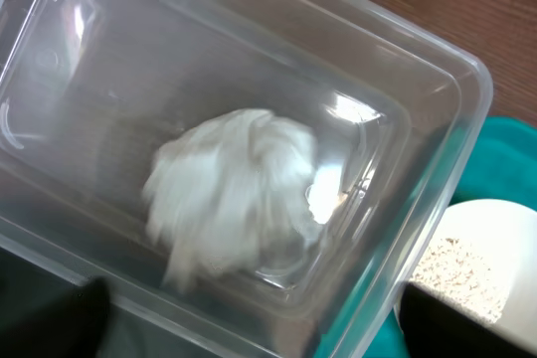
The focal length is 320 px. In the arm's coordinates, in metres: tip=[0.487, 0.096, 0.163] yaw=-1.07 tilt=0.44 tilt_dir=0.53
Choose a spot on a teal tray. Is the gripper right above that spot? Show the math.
Teal tray: pixel (518, 170)
Spot straight below the gripper: (256, 219)
Offset right in the image ≈ 0.203 m
Offset up in the image ≈ 0.040 m
Image right, in the arm's axes = (cos(yaw), sin(yaw)) = (cos(-1.07), sin(-1.07)) = (0.480, -0.877)
Image up, in the arm's axes = (-sin(yaw), cos(yaw)) = (0.877, 0.480)
Move = offset right · image right + offset up · image up = 0.203 · (0.480, -0.877) + 0.040 · (0.877, 0.480) = (0.133, -0.159) m
Target = tip + move = (0.487, 0.096) + (0.133, -0.159) = (0.620, -0.063) m
Length of the move = √(0.133² + (-0.159)²) = 0.207 m
Lined up (within 0.02 m)? 0.207 ≥ 0.02, so no
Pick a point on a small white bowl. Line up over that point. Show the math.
Small white bowl: pixel (523, 243)
Spot straight below the gripper: (256, 219)
Offset right in the image ≈ 0.188 m
Offset up in the image ≈ -0.011 m
Image right, in the arm's axes = (cos(yaw), sin(yaw)) = (cos(-1.07), sin(-1.07)) = (0.480, -0.877)
Image up, in the arm's axes = (-sin(yaw), cos(yaw)) = (0.877, 0.480)
Move = offset right · image right + offset up · image up = 0.188 · (0.480, -0.877) + (-0.011) · (0.877, 0.480) = (0.081, -0.170) m
Target = tip + move = (0.487, 0.096) + (0.081, -0.170) = (0.568, -0.074) m
Length of the move = √(0.081² + (-0.170)²) = 0.188 m
Already lined up (within 0.02 m)? 0.188 ≥ 0.02, so no
